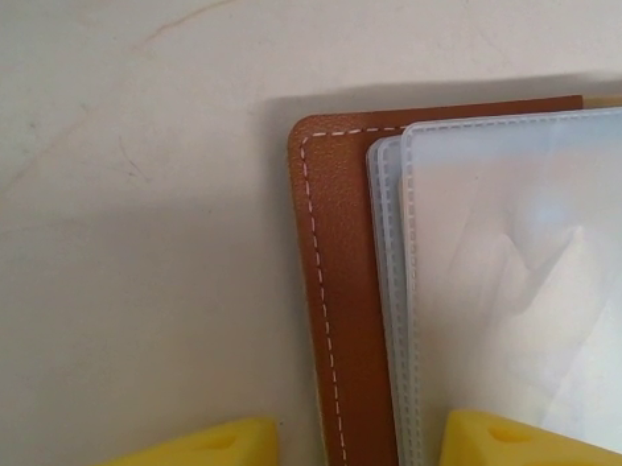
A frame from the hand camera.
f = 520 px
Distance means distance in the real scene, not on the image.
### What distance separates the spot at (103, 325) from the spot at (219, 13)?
5.6 cm

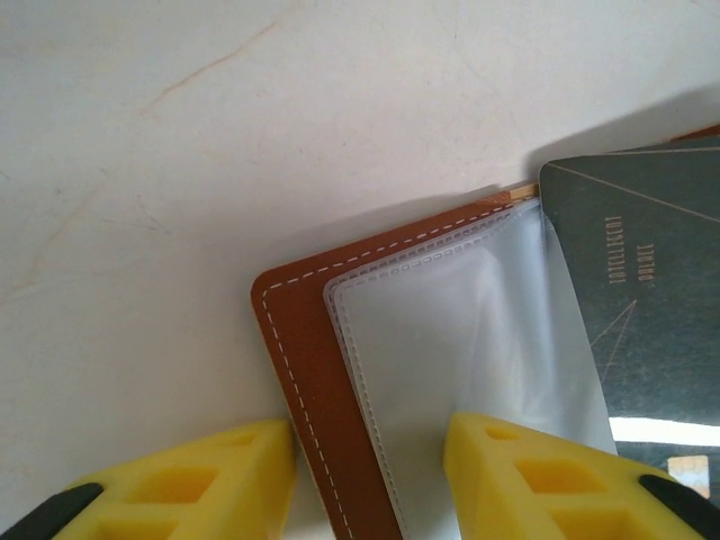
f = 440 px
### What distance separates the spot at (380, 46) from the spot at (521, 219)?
4.5 cm

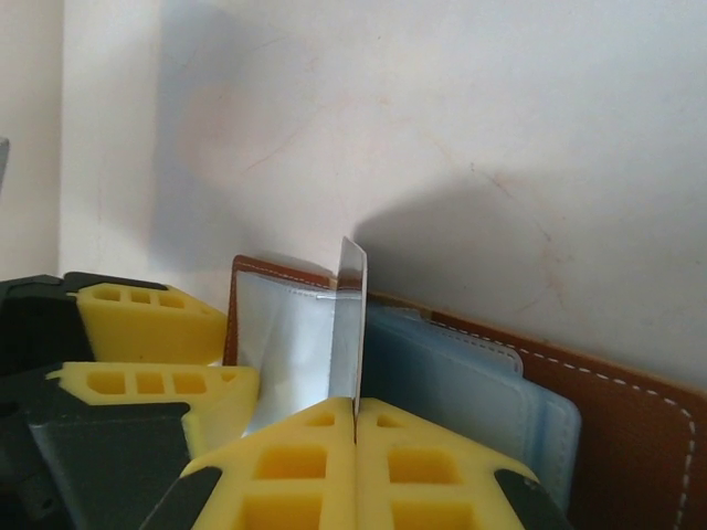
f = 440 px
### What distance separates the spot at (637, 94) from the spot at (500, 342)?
5.4 cm

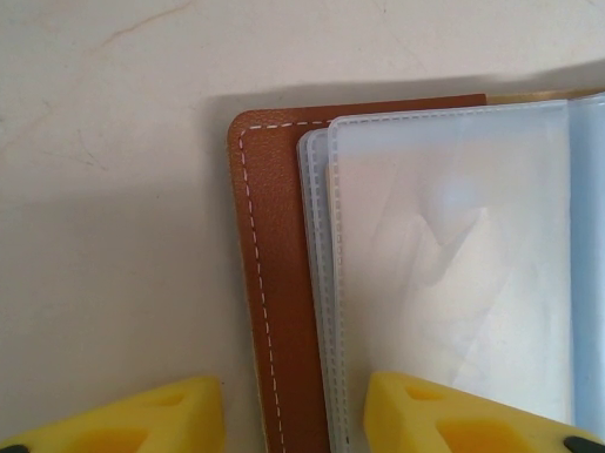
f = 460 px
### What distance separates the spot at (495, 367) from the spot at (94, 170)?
9.4 cm

